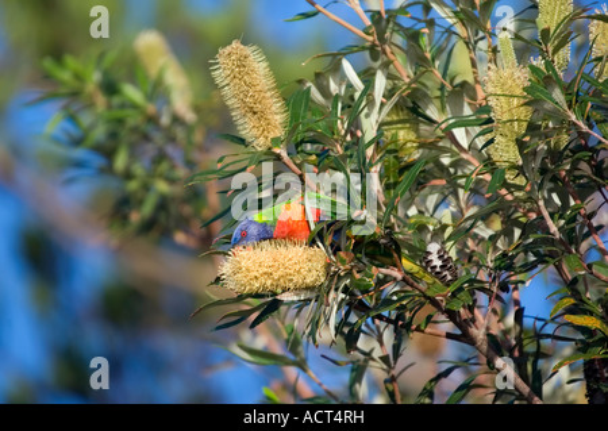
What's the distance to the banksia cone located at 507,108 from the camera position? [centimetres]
It's 98.9 centimetres away.

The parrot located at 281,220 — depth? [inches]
40.9 inches, roughly.

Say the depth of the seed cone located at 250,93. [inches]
The camera is 39.6 inches from the seed cone located at 250,93.

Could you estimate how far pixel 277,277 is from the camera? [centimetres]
Maybe 94.9 centimetres.

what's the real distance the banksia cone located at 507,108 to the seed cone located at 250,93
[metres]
I'd say 0.217 metres.

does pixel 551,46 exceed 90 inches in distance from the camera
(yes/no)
No

